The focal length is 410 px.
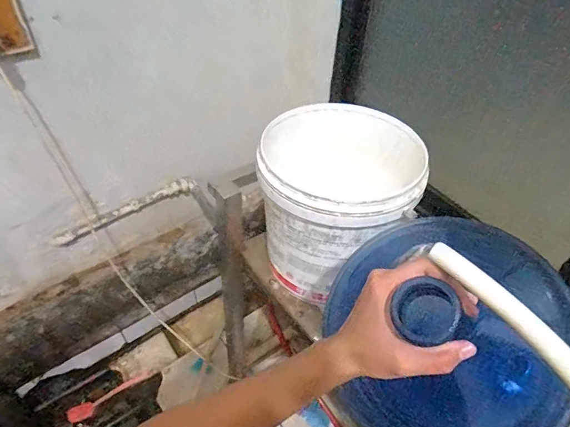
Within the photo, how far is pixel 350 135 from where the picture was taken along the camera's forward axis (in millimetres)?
800

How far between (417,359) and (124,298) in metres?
1.201

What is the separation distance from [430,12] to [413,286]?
2.667 feet

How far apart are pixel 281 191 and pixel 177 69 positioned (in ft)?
2.156

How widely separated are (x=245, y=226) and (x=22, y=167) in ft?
2.441

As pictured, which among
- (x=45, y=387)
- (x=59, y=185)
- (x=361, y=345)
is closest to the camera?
(x=361, y=345)

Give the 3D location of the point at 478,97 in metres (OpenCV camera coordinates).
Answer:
(0.435, -0.262, 0.917)

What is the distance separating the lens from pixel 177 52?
1.114 m

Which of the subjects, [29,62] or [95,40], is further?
[95,40]

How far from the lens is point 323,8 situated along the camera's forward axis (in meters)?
1.239

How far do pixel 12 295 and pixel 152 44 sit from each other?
2.603ft

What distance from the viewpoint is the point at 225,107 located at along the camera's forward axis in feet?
4.234

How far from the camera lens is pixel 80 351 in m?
1.375

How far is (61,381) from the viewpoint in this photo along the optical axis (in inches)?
55.38

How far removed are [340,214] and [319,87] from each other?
83.4 centimetres

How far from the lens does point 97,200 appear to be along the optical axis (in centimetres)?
111.3

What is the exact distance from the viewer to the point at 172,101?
3.817 ft

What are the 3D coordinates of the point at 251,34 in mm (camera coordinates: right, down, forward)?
(-101, -538, 1222)

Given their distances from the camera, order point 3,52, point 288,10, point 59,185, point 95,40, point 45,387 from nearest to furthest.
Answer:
1. point 3,52
2. point 95,40
3. point 59,185
4. point 288,10
5. point 45,387

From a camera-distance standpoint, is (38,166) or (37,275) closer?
(38,166)

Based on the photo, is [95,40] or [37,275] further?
[37,275]

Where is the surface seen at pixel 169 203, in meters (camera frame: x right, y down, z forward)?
(-0.361, -0.030, 1.268)

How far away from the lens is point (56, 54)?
86.0 cm
